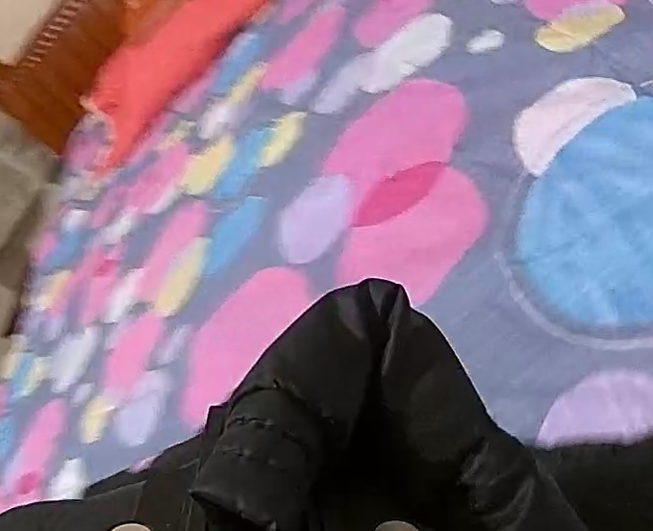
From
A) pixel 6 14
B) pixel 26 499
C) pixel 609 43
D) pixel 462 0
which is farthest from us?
pixel 6 14

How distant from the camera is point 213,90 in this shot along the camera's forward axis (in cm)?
97.6

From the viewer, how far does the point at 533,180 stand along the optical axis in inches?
12.76

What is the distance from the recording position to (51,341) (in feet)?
2.85

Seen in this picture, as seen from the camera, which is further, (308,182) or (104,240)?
(104,240)

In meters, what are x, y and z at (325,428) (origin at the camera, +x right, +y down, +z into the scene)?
(0.000, 0.027, 0.094)

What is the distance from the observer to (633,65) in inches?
12.00

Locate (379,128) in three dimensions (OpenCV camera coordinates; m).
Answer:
(0.045, -0.112, 0.478)

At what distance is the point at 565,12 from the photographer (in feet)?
1.24

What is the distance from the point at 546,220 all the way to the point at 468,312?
0.212 ft

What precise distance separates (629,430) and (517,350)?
0.08 m

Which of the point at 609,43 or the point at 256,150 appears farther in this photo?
the point at 256,150

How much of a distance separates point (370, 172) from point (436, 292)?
14.6 centimetres

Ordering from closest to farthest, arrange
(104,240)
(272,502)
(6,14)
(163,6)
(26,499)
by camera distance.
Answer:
(272,502) → (26,499) → (104,240) → (163,6) → (6,14)

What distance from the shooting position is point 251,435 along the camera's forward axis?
0.09 meters

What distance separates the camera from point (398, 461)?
9.9 cm

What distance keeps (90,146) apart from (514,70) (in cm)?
134.9

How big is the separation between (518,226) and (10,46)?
1.70m

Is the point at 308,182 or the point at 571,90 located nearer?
the point at 571,90

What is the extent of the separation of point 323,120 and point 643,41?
0.33m

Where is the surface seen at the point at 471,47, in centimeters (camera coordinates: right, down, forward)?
(11.9, -17.4, 44.5)

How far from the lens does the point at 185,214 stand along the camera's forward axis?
724mm

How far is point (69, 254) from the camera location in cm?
110.8
